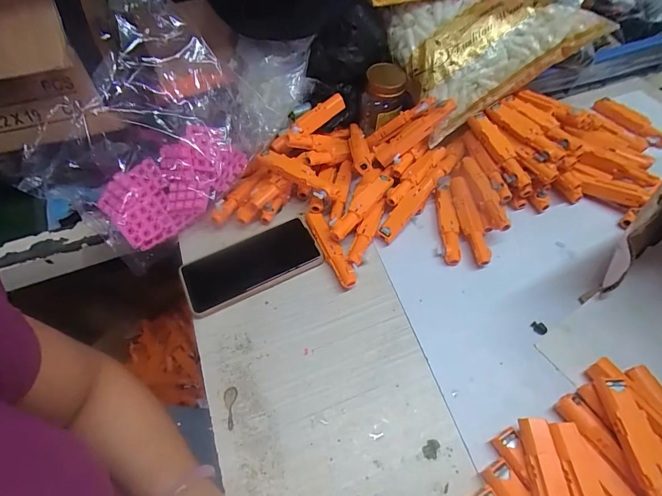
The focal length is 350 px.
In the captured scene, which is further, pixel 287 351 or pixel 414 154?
pixel 414 154

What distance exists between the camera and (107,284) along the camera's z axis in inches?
31.35

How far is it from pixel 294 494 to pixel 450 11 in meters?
0.605

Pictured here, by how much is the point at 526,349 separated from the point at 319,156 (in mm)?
333

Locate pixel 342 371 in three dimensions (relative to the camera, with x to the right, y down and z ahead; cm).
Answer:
(1.2, 12.9, 36.7)

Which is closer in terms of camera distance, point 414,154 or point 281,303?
point 281,303

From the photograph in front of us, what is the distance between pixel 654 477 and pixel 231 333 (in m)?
0.384

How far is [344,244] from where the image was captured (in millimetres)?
449

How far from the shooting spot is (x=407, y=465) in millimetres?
319

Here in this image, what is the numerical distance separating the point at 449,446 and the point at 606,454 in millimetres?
126

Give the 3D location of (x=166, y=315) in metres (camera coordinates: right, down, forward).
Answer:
(-0.373, 0.154, 0.798)

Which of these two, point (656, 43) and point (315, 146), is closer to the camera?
point (315, 146)

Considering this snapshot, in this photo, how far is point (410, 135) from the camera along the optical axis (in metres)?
0.480

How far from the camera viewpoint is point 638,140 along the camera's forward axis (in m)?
0.528

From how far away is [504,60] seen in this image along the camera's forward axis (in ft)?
1.533

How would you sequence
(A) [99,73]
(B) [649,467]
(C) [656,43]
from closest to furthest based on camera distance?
(B) [649,467] < (A) [99,73] < (C) [656,43]

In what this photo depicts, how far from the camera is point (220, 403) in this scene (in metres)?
0.351

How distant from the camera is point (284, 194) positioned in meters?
0.481

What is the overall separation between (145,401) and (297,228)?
251 millimetres

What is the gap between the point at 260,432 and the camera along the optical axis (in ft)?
1.107

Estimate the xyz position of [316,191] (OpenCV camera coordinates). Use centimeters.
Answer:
(-1.8, -7.0, 43.4)

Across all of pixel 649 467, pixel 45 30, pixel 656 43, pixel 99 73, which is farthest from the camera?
pixel 656 43

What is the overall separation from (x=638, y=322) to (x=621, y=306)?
2.0 centimetres
